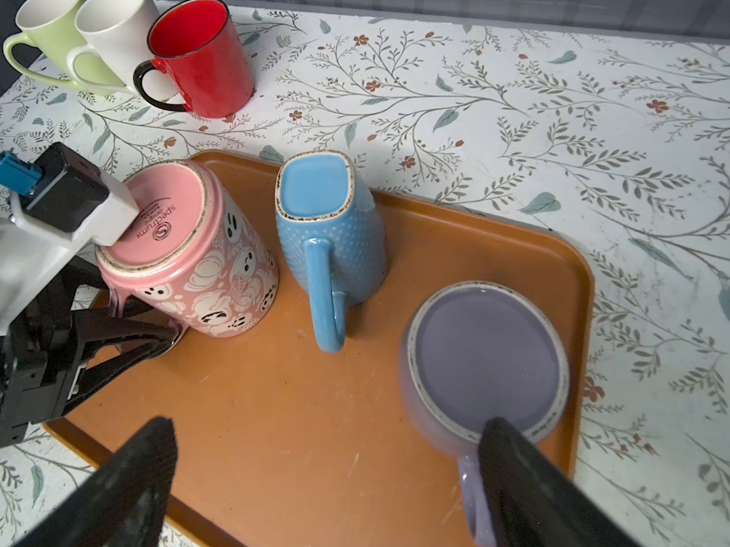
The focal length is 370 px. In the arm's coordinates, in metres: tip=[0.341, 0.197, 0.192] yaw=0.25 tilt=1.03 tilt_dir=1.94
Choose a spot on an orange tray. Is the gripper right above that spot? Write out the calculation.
Orange tray: at (312, 475)
Going straight down, the gripper lands at: (372, 454)
Offset right in the picture ≈ -0.041 m
Offset up in the picture ≈ -0.011 m
Picture right, in the arm's axes = (cos(yaw), sin(yaw)) = (cos(0.25), sin(0.25)) = (0.969, 0.247)
Picture up, in the arm's axes = (-sin(yaw), cos(yaw)) = (-0.247, 0.969)
Move = offset right × picture right + offset up × picture up = -0.041 × (0.969, 0.247) + (-0.011) × (-0.247, 0.969) = (-0.037, -0.021) m
Goal = tip + move = (0.341, 0.197) + (-0.037, -0.021) = (0.304, 0.176) m
Length of the move = √((-0.037)² + (-0.021)²) = 0.043 m
Lined up (within 0.02 m)? 0.043 ≥ 0.02, so no
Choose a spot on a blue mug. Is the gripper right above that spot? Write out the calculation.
Blue mug: at (330, 224)
Going straight down, the gripper lands at: (372, 454)
Offset right in the picture ≈ -0.010 m
Offset up in the picture ≈ 0.107 m
Picture right, in the arm's axes = (cos(yaw), sin(yaw)) = (cos(0.25), sin(0.25)) = (0.969, 0.247)
Picture up, in the arm's axes = (-sin(yaw), cos(yaw)) = (-0.247, 0.969)
Move = offset right × picture right + offset up × picture up = -0.010 × (0.969, 0.247) + 0.107 × (-0.247, 0.969) = (-0.036, 0.101) m
Goal = tip + move = (0.341, 0.197) + (-0.036, 0.101) = (0.305, 0.298) m
Length of the move = √((-0.036)² + 0.101²) = 0.107 m
Lined up (within 0.02 m)? 0.107 ≥ 0.02, so no
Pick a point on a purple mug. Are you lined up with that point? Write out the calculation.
Purple mug: at (482, 366)
Going straight down, the gripper lands at: (372, 454)
Offset right in the picture ≈ 0.062 m
Offset up in the picture ≈ 0.033 m
Picture right, in the arm's axes = (cos(yaw), sin(yaw)) = (cos(0.25), sin(0.25)) = (0.969, 0.247)
Picture up, in the arm's axes = (-sin(yaw), cos(yaw)) = (-0.247, 0.969)
Move = offset right × picture right + offset up × picture up = 0.062 × (0.969, 0.247) + 0.033 × (-0.247, 0.969) = (0.052, 0.047) m
Goal = tip + move = (0.341, 0.197) + (0.052, 0.047) = (0.393, 0.244) m
Length of the move = √(0.052² + 0.047²) = 0.070 m
Lined up (within 0.02 m)? 0.070 ≥ 0.02, so no
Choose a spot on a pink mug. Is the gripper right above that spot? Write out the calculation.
Pink mug: at (192, 260)
Going straight down, the gripper lands at: (372, 454)
Offset right in the picture ≈ -0.091 m
Offset up in the picture ≈ 0.090 m
Picture right, in the arm's axes = (cos(yaw), sin(yaw)) = (cos(0.25), sin(0.25)) = (0.969, 0.247)
Picture up, in the arm's axes = (-sin(yaw), cos(yaw)) = (-0.247, 0.969)
Move = offset right × picture right + offset up × picture up = -0.091 × (0.969, 0.247) + 0.090 × (-0.247, 0.969) = (-0.110, 0.065) m
Goal = tip + move = (0.341, 0.197) + (-0.110, 0.065) = (0.231, 0.262) m
Length of the move = √((-0.110)² + 0.065²) = 0.128 m
Lined up (within 0.02 m)? 0.128 ≥ 0.02, so no
